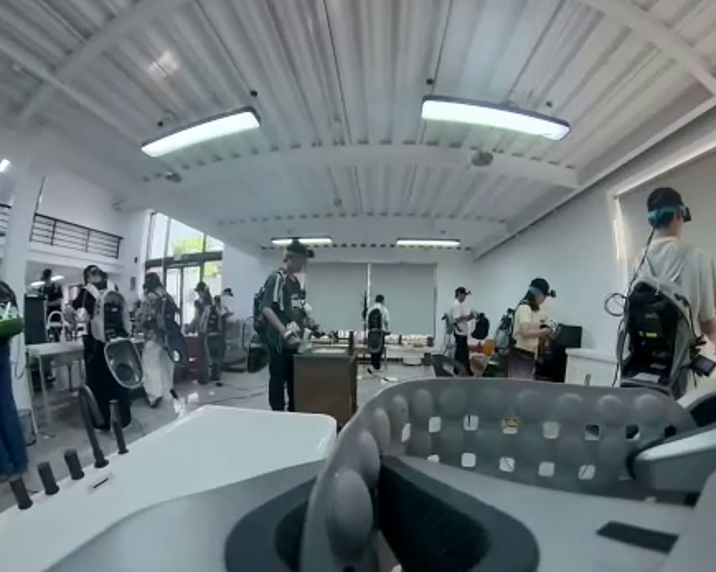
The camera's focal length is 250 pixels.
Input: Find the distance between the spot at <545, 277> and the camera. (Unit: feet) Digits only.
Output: 10.6
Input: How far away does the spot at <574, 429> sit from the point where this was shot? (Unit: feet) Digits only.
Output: 0.4
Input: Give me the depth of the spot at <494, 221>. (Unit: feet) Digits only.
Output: 14.2
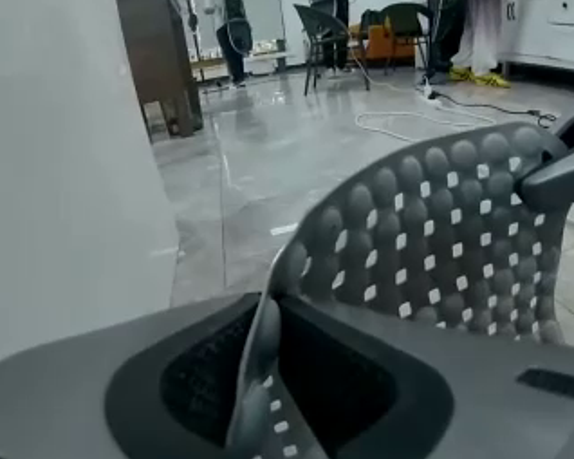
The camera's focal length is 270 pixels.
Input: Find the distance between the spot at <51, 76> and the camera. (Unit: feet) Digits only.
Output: 0.5
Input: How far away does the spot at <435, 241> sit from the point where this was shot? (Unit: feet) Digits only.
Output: 0.5
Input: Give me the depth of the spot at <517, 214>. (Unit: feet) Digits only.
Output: 0.5
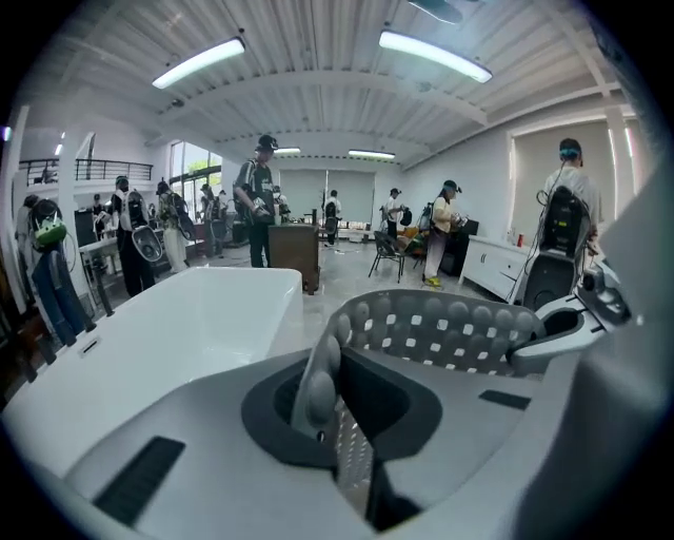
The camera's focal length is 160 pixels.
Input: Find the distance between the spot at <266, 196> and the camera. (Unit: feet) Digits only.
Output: 5.1
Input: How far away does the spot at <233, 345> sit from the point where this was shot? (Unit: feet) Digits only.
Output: 2.7
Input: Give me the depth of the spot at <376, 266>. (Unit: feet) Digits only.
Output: 9.1
